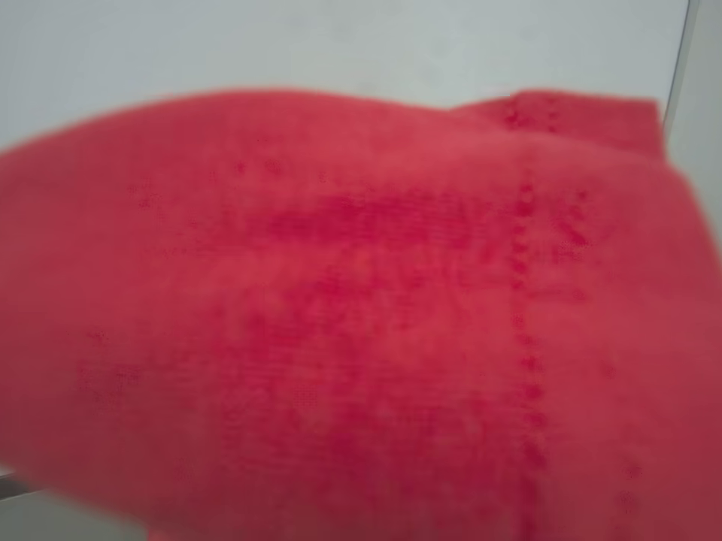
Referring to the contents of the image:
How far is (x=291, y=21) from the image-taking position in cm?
61.8

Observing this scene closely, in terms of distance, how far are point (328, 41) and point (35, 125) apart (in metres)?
0.454

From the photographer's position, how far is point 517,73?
821mm

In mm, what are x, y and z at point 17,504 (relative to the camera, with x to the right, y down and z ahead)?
(-586, 398, 583)

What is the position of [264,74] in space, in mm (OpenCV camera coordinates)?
(-156, -318, 624)

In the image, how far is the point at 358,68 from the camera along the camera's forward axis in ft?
2.256

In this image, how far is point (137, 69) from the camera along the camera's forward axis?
0.550 m

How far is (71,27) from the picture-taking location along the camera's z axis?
1.652ft

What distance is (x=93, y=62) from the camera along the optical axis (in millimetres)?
526

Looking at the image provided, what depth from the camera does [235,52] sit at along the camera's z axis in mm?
599

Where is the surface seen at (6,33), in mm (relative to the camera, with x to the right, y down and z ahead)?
(-452, -303, 475)

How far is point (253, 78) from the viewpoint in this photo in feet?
2.007

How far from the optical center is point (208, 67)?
58.9 centimetres
